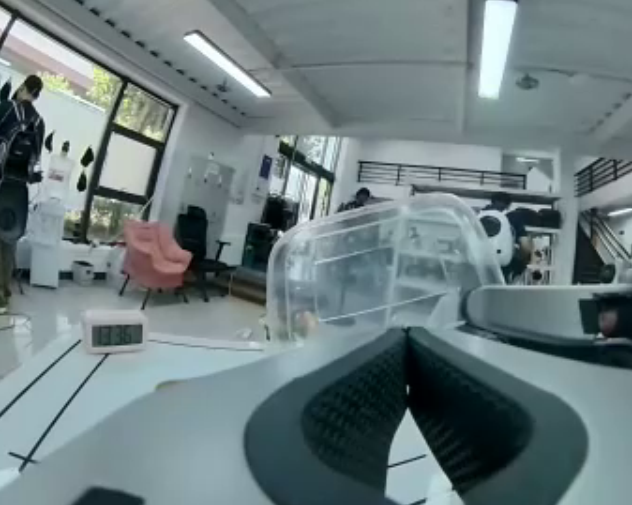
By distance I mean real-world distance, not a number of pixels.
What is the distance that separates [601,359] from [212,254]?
14.671 feet

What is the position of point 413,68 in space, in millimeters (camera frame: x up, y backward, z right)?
(1793, -2264, 867)

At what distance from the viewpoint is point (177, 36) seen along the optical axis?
8.542 ft

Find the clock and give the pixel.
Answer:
[113, 331]

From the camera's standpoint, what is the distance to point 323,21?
1.978m

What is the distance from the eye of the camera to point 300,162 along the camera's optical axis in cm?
454.5

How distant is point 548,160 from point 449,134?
1.417 meters

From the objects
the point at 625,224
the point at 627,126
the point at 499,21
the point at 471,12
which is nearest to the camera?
the point at 499,21

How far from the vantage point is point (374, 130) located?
3.607 m

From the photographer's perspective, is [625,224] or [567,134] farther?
[625,224]

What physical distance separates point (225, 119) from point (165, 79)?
1124mm

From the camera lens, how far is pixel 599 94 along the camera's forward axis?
1.573 metres

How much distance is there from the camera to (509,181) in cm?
294.9

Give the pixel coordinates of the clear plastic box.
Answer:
(374, 260)

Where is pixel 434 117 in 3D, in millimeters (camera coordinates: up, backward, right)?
(1736, -3121, 1456)

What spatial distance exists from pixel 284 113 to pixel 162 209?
7.329 feet

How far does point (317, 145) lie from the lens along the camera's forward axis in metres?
4.411

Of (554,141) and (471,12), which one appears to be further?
(554,141)

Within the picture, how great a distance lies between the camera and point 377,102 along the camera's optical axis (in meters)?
3.155
